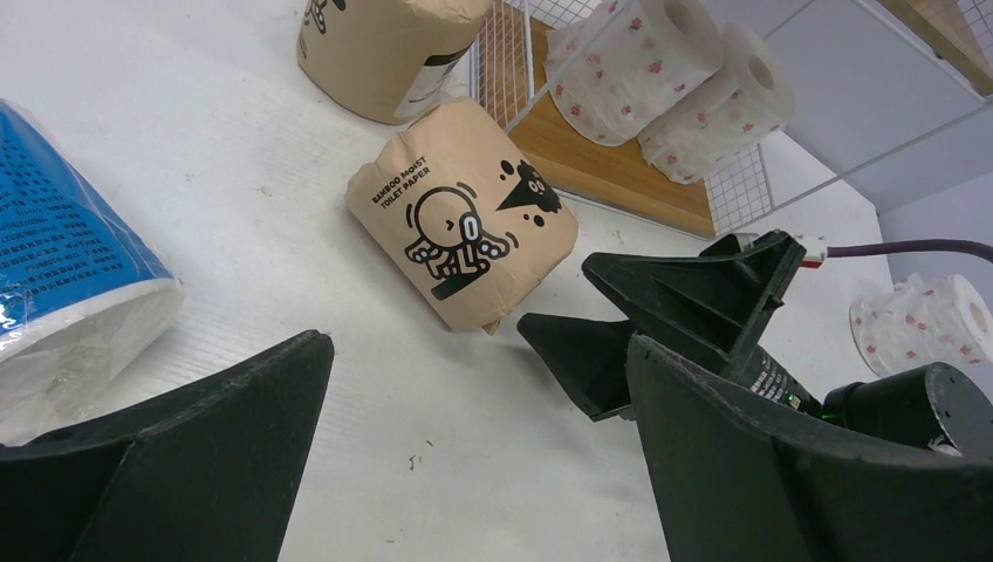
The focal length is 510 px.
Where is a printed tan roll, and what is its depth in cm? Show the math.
Pixel: (460, 210)
Opposite edges: (396, 135), (530, 292)
Apparent size = sqrt((530 - 396)^2 + (292 - 135)^2) = 206 px
Physical size: about 11.4 cm
Depth = focal length * physical size / apparent size = 510 * 11.4 / 206 = 28.2 cm
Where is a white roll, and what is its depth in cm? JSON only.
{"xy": [739, 108], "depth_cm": 44.9}
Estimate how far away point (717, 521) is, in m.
0.089
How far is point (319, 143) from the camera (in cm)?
34.8
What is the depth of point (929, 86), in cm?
67.0
